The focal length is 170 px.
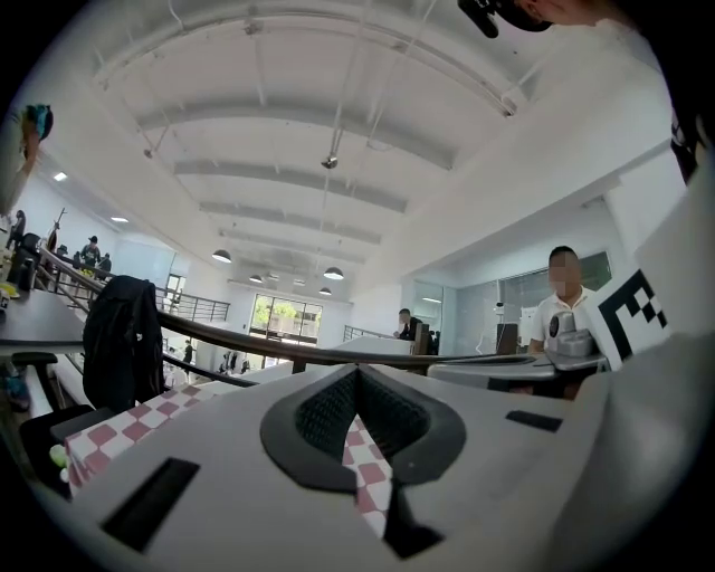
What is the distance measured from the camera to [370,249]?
4.98m

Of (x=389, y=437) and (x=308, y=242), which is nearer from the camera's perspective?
(x=389, y=437)

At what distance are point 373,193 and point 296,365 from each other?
341.6 cm

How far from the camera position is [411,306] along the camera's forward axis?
348.5 centimetres

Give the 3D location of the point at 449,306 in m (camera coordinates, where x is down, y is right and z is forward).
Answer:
(0.563, 2.304, 3.811)

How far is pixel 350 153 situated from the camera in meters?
2.31

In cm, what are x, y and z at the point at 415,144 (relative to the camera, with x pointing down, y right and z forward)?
(-194.2, 82.1, 187.6)

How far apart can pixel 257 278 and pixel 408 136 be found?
6.11 meters

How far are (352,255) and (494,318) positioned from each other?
4.30 m

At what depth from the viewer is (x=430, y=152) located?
1.92 meters

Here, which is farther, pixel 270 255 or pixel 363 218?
pixel 270 255

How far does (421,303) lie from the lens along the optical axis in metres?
3.75

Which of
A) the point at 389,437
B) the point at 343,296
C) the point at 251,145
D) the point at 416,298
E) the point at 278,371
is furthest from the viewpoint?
the point at 343,296

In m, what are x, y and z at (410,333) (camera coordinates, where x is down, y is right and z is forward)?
(0.841, 0.921, 2.705)

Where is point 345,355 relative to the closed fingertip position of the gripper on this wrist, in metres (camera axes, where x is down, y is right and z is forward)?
(0.281, -0.055, 0.632)

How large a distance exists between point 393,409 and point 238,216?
17.101 ft

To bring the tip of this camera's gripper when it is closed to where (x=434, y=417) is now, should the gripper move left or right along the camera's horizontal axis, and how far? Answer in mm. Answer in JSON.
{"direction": "right", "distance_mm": 21}

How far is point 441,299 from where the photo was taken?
3852 millimetres

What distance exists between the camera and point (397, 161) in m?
2.29

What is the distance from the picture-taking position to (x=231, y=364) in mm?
4987

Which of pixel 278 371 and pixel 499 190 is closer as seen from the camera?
pixel 499 190

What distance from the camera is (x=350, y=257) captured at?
5456 mm

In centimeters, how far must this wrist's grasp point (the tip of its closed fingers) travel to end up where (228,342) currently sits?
79.7

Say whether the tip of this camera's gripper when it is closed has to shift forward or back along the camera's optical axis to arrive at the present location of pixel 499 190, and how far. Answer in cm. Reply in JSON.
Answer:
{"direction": "forward", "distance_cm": 122.0}

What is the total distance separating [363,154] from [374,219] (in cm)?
168.7

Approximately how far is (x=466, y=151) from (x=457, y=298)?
10.710ft

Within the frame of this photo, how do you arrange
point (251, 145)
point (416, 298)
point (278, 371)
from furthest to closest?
1. point (416, 298)
2. point (251, 145)
3. point (278, 371)
